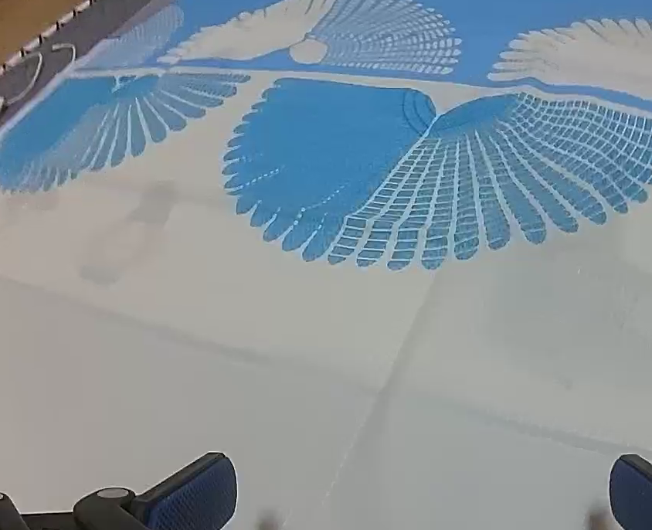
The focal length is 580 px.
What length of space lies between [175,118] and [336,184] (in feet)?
0.557

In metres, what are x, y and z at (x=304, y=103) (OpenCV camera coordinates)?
(-0.017, -0.109, 0.378)

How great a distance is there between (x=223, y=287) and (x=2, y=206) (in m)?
0.254

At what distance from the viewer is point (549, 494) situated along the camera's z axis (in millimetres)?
171

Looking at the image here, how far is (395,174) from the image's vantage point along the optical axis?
0.996 ft

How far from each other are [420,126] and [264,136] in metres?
0.100

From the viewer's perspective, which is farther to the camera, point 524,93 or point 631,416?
point 524,93

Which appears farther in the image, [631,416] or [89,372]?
[89,372]

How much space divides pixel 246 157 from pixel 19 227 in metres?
0.180

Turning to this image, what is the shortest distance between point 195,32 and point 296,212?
324mm

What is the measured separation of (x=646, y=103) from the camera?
300 millimetres

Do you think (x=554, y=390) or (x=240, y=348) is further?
(x=240, y=348)

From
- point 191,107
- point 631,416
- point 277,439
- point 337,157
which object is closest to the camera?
point 631,416

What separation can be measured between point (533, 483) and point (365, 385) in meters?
0.075

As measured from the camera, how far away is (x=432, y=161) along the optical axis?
30.4 cm

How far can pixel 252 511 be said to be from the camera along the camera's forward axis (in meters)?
0.197

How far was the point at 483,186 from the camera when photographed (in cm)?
28.0

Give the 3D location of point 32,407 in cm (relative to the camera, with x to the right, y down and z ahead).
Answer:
(-15.4, 6.8, 26.1)

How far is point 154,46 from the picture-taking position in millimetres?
530

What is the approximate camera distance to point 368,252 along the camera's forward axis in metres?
0.269

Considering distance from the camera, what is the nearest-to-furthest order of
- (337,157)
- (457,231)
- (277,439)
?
(277,439) < (457,231) < (337,157)

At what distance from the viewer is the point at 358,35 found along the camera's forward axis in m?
0.436

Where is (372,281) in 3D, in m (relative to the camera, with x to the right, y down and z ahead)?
(0.021, 0.007, 0.256)
